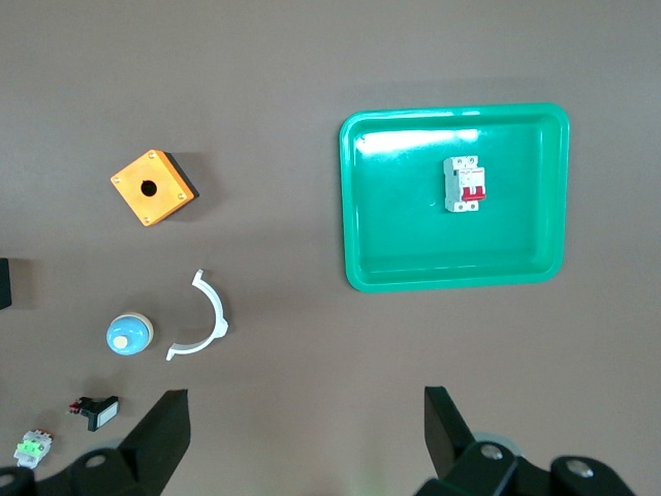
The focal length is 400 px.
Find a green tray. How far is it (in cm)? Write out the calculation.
Position in the image: (405, 243)
Edge pixels: (342, 203), (566, 192)
Apparent size = √((566 − 342)² + (203 − 192)²) = 224 px
Actual size ≈ 32.7 cm
Depth = focal length × actual size ÷ apparent size = 400 × 32.7 ÷ 224 = 58.4 cm
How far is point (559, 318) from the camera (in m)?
0.646
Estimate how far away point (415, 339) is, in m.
0.645
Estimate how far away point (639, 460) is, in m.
0.699
